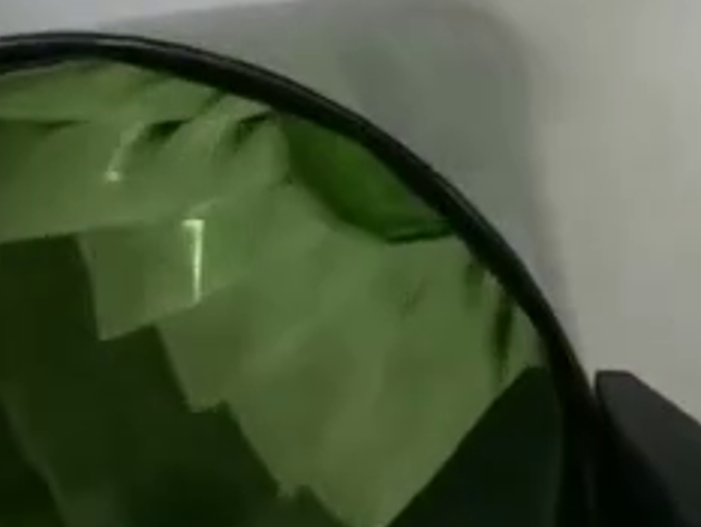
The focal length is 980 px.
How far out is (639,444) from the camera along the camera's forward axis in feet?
0.267

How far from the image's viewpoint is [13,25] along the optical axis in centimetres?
22.4

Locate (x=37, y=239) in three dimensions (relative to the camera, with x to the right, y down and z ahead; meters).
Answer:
(-0.044, -0.004, 0.147)

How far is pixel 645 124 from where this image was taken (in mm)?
225

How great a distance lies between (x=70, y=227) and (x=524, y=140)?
11.5 cm

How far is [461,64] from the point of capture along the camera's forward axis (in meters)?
0.221

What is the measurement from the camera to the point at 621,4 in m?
0.214

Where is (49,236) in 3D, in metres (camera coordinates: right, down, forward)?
(-0.043, -0.004, 0.148)

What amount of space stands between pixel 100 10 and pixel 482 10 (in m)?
0.083

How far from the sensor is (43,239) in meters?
0.147

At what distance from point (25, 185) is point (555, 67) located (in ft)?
0.412

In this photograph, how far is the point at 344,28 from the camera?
0.219 meters

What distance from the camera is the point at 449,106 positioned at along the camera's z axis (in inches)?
8.85

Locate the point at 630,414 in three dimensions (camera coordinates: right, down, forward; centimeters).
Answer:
(2.6, 1.4, 8.8)

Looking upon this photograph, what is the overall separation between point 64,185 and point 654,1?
5.36 inches

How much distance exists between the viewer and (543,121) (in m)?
0.226
